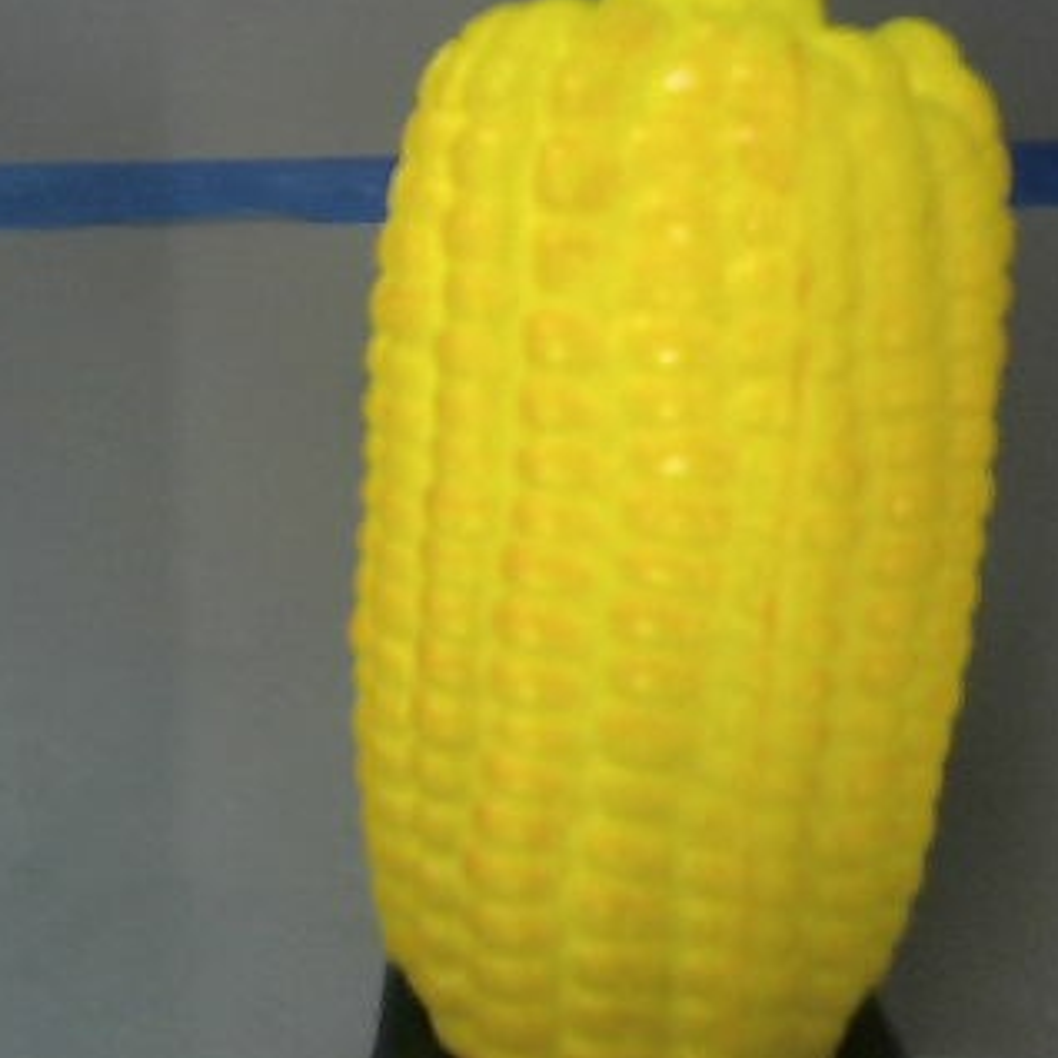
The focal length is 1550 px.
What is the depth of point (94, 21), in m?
0.228
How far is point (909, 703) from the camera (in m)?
0.126
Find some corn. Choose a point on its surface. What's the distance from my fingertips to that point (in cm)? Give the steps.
Where the fingertips would meet: pixel (614, 1004), depth: about 16.0 cm
Corn: pixel (677, 573), depth: about 11.9 cm
Forward = object depth - fingertip depth = 11.9 - 16.0 = -4.1 cm
Right of the fingertips: about 0.2 cm
Down from the fingertips: about -4.8 cm
Total distance = sqrt(forward^2 + right^2 + down^2) = sqrt((-4.1)^2 + 0.2^2 + (-4.8)^2) = 6.3 cm
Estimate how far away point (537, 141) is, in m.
0.121
